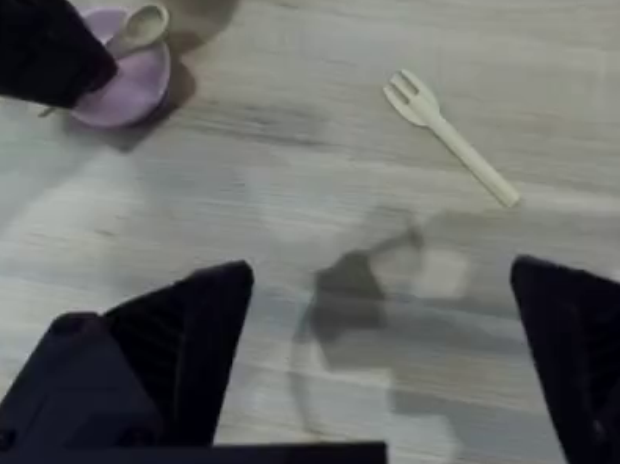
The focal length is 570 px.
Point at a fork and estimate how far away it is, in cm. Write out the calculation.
Location: (410, 96)
Opposite edges: (392, 79), (515, 202)
Apparent size = sqrt((515 - 392)^2 + (202 - 79)^2) = 174 px
Real size: about 11.1 cm
Distance = focal length * real size / apparent size = 570 * 11.1 / 174 = 36.4 cm
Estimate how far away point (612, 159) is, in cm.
36.6
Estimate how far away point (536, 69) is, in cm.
36.9
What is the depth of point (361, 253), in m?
0.372
